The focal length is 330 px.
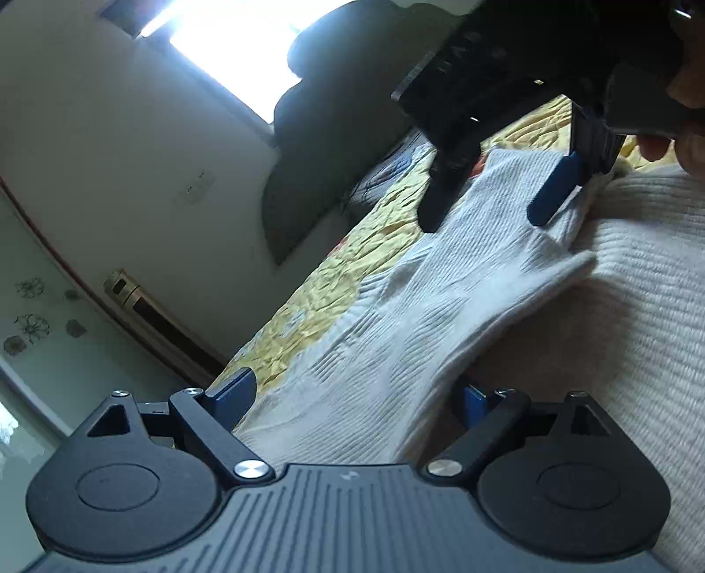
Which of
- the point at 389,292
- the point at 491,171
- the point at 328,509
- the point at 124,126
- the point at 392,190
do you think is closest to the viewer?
the point at 328,509

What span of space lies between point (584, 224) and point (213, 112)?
1.598 metres

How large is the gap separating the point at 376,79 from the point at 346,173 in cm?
54.2

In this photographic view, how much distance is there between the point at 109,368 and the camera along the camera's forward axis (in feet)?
3.355

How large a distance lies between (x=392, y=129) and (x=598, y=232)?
153.6 centimetres

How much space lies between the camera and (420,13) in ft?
4.539

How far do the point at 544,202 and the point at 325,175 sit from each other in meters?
1.363

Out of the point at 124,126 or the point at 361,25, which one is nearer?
the point at 124,126

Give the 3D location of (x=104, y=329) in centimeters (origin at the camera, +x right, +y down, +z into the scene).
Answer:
(-110.1, 16.3, 117.9)

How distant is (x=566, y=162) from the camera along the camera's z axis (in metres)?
0.157

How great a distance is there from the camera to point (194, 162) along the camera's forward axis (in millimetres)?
1313

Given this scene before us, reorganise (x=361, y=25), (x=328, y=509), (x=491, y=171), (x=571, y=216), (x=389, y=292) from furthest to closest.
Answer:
(x=361, y=25) > (x=389, y=292) > (x=491, y=171) > (x=571, y=216) > (x=328, y=509)

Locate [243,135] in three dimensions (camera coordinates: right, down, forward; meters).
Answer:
(-0.491, -0.726, 1.352)

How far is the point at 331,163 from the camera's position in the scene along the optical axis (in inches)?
56.32

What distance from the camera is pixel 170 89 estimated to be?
1.209 metres

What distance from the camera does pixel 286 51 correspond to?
128.4 centimetres

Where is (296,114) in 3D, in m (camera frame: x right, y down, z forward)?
(-0.241, -0.817, 1.346)

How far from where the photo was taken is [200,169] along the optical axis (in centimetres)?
132.5

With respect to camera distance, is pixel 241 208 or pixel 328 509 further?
pixel 241 208

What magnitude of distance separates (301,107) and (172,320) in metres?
1.099

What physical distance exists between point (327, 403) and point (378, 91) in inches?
62.99

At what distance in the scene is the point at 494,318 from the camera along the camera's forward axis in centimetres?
13.1

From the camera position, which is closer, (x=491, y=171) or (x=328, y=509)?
(x=328, y=509)
